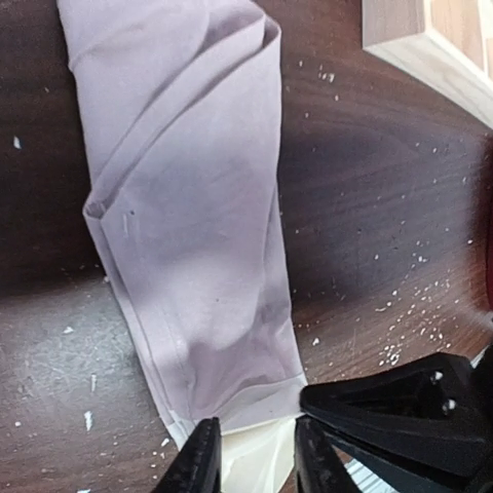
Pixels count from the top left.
(1) In the direction the gripper is pointing, how far off is the pink fabric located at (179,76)? Give it in mm. Answer in JSON.
Solution: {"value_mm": 84}
(2) Compute the x-y correction (end-effector frame, no approach) needed to point the gripper at the pink fabric. Give it in mm. Answer in JSON. Use signs: + is right and up.
Solution: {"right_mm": -34, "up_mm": 101}
